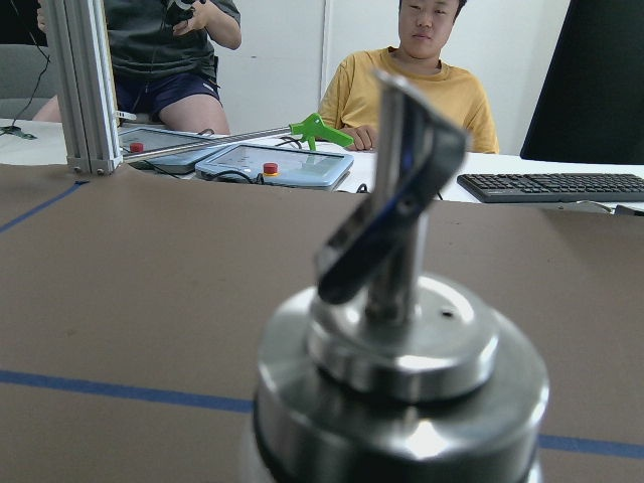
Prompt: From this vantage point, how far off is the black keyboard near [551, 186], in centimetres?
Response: approx. 97 cm

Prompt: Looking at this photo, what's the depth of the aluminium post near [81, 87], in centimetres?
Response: approx. 59 cm

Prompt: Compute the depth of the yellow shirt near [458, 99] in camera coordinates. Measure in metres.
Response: approx. 1.44 m

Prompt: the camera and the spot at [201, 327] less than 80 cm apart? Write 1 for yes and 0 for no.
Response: 1

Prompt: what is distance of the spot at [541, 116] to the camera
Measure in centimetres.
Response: approx. 67 cm

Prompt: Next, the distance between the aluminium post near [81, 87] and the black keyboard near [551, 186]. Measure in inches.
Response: approx. 35 in

